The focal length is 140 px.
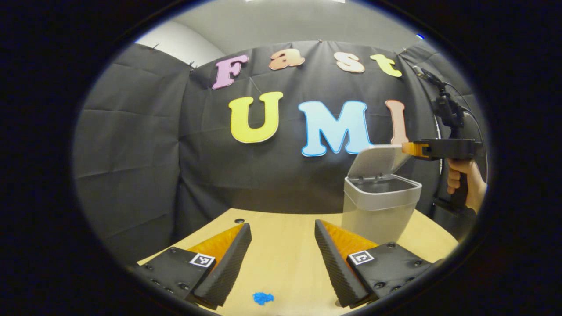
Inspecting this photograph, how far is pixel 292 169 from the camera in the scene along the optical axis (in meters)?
0.516

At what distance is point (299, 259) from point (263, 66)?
820 mm

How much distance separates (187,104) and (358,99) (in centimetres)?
84.0

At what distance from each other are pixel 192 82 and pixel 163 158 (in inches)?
20.57

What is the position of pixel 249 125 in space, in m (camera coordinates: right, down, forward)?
(-0.120, -0.155, 0.535)

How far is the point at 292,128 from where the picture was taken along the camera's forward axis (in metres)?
0.504

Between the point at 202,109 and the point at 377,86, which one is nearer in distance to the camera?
the point at 377,86

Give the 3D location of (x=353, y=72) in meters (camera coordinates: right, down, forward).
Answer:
(0.314, -0.422, 0.425)

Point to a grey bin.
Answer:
(378, 206)

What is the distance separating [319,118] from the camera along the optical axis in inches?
18.34

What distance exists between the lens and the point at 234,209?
58.0cm

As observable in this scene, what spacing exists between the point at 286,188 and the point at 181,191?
0.598 metres

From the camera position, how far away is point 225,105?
0.556 meters

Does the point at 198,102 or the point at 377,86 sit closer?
the point at 377,86

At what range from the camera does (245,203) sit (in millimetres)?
568

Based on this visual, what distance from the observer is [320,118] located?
0.465 m

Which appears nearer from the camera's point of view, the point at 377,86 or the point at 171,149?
the point at 377,86

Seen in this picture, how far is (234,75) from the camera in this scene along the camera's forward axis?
1.787 feet

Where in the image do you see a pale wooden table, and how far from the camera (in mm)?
[281,245], 331 mm

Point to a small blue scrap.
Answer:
(263, 298)
